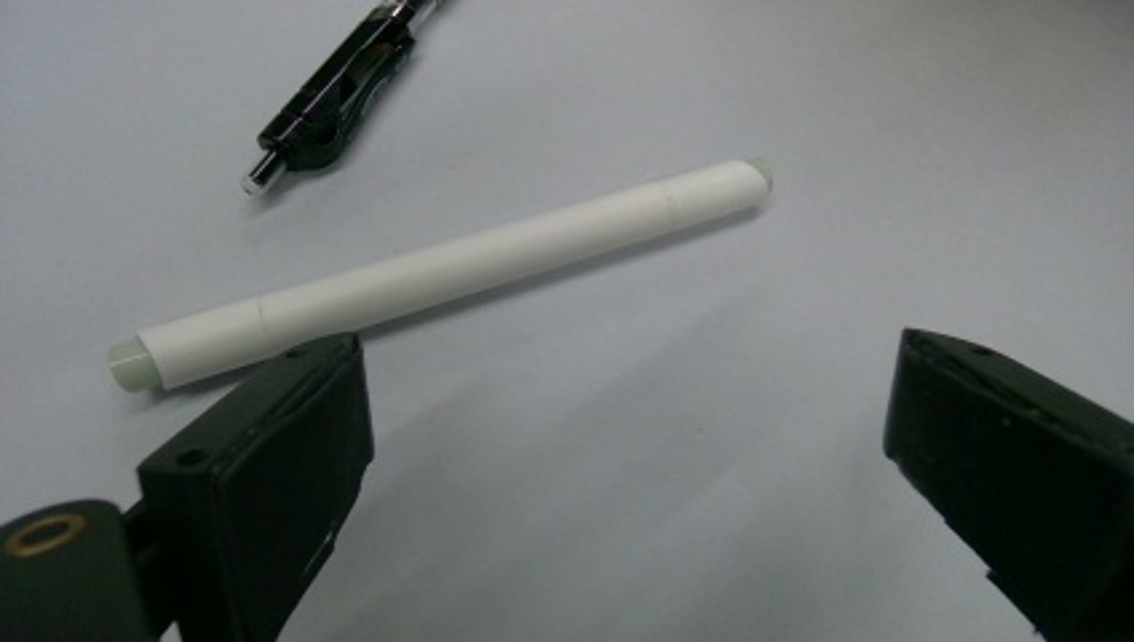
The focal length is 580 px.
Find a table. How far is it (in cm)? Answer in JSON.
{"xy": [827, 172], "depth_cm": 15.7}
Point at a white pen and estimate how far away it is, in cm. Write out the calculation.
Pixel: (442, 274)
Edges: (113, 373), (768, 173)
Span in pixels = √((768 - 113)² + (373 - 173)²) = 685 px
Actual span ≈ 14.9 cm
Distance = focal length · actual span / span in pixels = 580 · 14.9 / 685 = 12.6 cm
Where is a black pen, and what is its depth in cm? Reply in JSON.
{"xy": [332, 92], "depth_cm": 14.1}
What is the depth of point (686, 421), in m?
0.13
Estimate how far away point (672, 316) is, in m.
0.14
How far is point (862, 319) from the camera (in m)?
0.14
